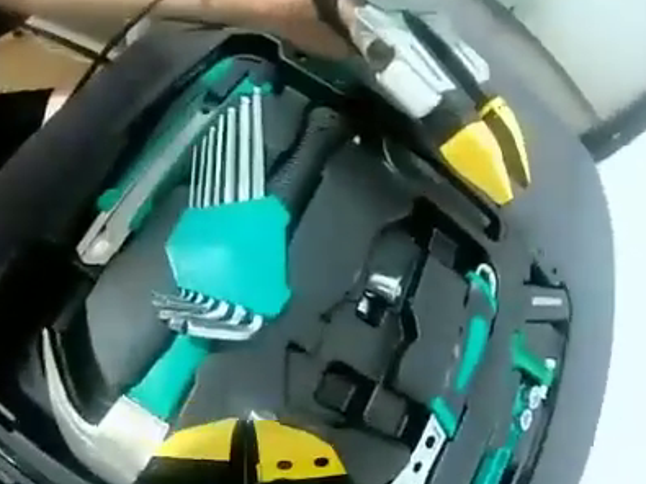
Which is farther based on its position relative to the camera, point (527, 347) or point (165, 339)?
point (527, 347)

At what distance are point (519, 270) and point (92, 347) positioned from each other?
276 mm

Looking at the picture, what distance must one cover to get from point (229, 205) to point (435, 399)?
149mm

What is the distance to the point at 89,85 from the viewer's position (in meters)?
0.18

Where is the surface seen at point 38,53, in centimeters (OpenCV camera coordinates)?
(-105.4, -79.1, 85.9)

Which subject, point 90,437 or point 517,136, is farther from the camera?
point 517,136

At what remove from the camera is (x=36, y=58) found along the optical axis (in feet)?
2.79

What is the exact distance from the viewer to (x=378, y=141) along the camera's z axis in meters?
0.21

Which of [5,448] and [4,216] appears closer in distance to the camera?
[5,448]

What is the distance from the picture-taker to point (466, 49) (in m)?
0.20

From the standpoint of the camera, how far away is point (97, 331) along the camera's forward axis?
114 mm

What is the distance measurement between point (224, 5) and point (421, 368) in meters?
0.28

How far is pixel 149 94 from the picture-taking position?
0.16 meters

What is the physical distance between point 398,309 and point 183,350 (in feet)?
0.37

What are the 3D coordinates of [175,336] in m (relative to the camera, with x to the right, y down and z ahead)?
(-0.061, 0.040, 0.131)

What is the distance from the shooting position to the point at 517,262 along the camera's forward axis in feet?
0.78

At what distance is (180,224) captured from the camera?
0.453 feet

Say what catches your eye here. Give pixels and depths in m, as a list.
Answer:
- wrench (426,443): 0.164 m
- hex keys (221,223): 0.144 m
- hammer (116,447): 0.105 m
